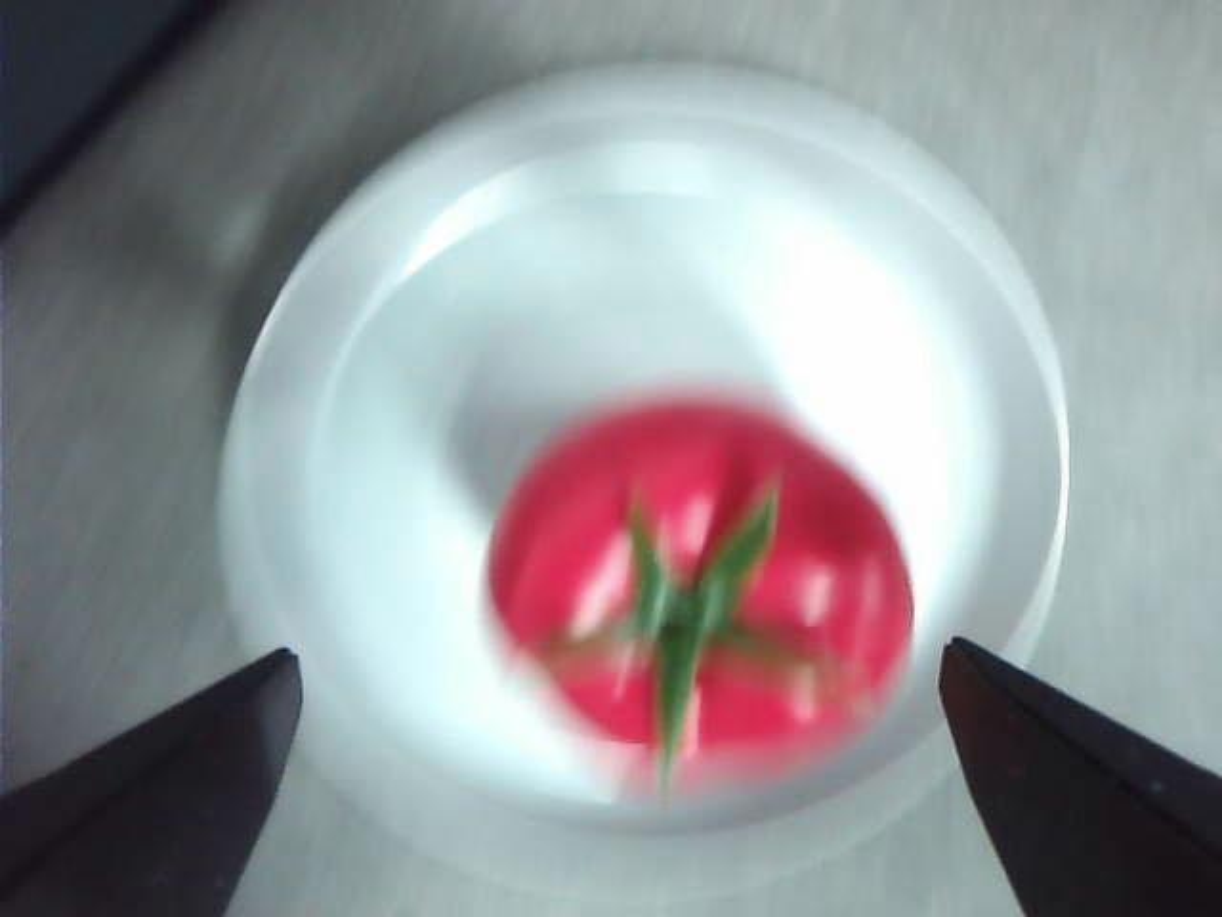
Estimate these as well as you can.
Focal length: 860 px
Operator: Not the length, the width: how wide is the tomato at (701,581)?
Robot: Maybe 0.079 metres.
